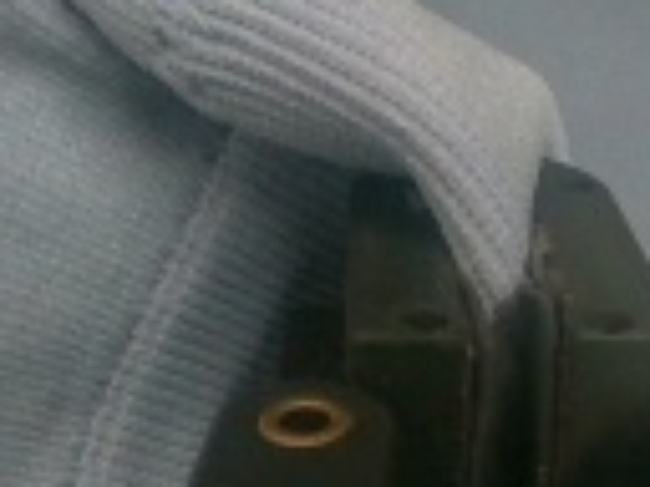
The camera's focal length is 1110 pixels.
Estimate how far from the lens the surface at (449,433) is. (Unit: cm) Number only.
8.3
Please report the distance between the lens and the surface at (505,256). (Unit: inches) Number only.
3.8
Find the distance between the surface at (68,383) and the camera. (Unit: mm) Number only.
147
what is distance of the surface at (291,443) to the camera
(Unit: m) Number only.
0.073
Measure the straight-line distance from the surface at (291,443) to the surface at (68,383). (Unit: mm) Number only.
81
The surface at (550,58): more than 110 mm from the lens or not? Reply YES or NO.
YES
